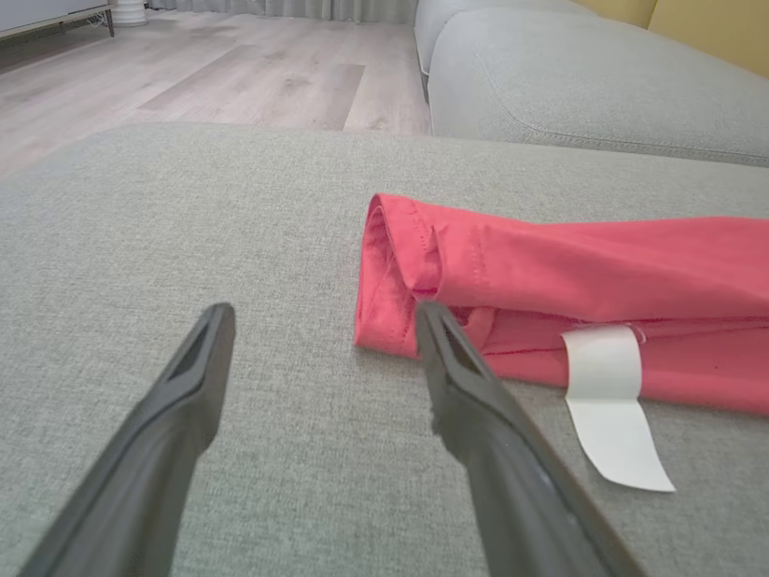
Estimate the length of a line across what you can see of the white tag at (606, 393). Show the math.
Real size ~ 5.4 cm
Edge pixels: (590, 329), (630, 485)
Size in the image = sqrt((630 - 590)**2 + (485 - 329)**2) = 161 px
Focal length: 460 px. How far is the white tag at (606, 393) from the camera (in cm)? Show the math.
Depth = focal length * real size / size in the image = 460 * 5.4 / 161 = 15.4 cm
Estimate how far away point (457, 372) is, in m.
0.082
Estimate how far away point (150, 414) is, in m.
0.074
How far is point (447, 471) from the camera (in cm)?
14.7
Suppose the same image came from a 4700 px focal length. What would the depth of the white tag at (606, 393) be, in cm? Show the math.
Depth = focal length * real size / size in the image = 4700 * 5.4 / 161 = 157.6 cm
